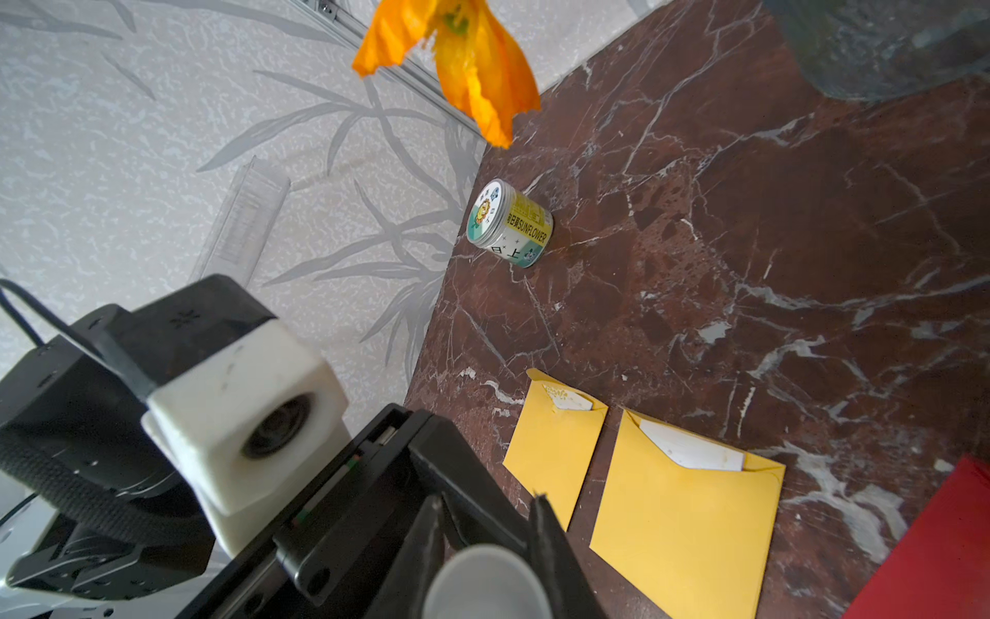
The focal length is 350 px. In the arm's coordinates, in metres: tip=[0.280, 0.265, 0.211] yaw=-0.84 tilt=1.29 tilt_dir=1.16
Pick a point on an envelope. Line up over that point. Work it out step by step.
Envelope: at (686, 523)
Going straight down, the gripper lands at: (485, 510)
Gap right in the picture ≈ -0.055 m (measured in the arm's xy plane; from this camera angle, the point appears right of the landing spot)
Gap up in the picture ≈ 0.013 m (measured in the arm's xy plane; from this camera angle, the point appears below the landing spot)
Picture right, in the arm's axes = (cos(yaw), sin(yaw)) = (cos(-0.84), sin(-0.84)) = (0.667, -0.745)
Picture up, in the arm's axes = (-sin(yaw), cos(yaw)) = (0.745, 0.667)
Move = gap right × picture right + gap up × picture up = -0.055 × (0.667, -0.745) + 0.013 × (0.745, 0.667) = (-0.027, 0.050) m
Target = tip + move = (0.280, 0.265) + (-0.027, 0.050) = (0.253, 0.315) m
Length of the move = √((-0.027)² + 0.050²) = 0.057 m
Lined up to begin with (within 0.02 m)? 0.057 ≥ 0.02, so no
